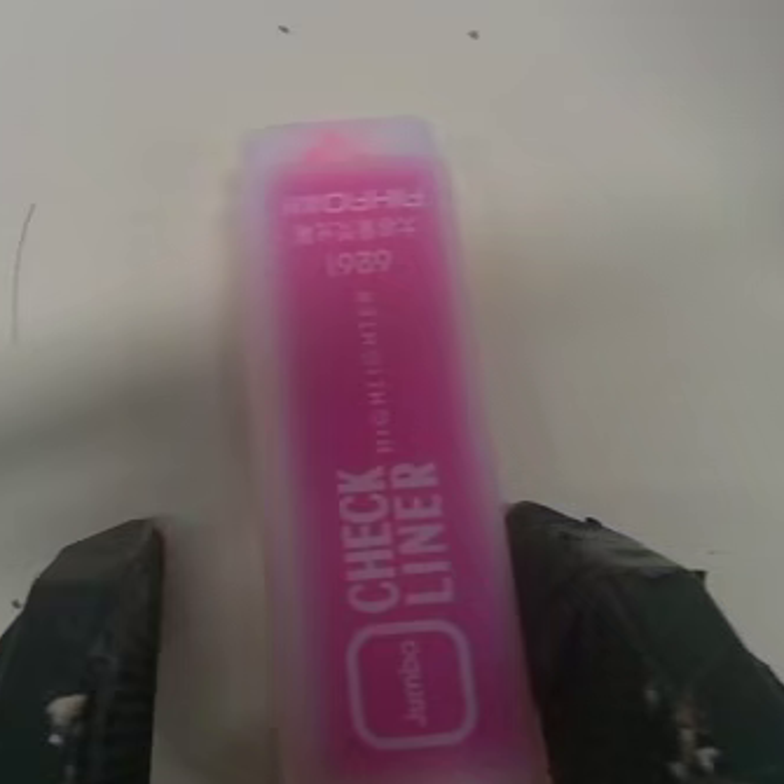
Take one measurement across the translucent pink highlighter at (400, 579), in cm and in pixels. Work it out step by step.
Actual size ~ 2.2 cm
Opposite edges: (274, 593), (509, 568)
Size in pixels = sqrt((509 - 274)**2 + (593 - 568)**2) = 236 px
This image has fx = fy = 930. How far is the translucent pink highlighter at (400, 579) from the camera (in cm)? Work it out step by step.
Depth = focal length * actual size / size in pixels = 930 * 2.2 / 236 = 8.7 cm
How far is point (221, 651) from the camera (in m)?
0.099
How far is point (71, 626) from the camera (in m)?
0.081
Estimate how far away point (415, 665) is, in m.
0.084
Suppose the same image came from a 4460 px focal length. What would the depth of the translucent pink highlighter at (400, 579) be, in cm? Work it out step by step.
Depth = focal length * actual size / size in pixels = 4460 * 2.2 / 236 = 41.6 cm
